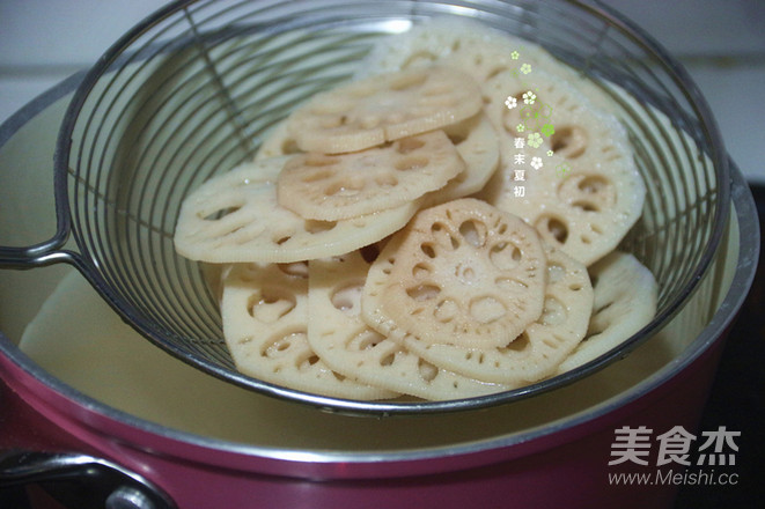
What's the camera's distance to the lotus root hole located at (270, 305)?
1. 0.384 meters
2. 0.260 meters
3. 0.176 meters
1.

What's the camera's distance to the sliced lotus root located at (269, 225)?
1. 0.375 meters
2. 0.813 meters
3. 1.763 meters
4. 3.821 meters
1.

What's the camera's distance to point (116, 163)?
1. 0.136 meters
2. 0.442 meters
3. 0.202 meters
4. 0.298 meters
2.

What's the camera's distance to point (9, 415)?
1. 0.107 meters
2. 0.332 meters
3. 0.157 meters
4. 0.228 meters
2.

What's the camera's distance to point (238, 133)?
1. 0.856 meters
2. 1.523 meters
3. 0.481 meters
3.

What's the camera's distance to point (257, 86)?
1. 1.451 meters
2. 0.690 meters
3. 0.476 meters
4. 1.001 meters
3.

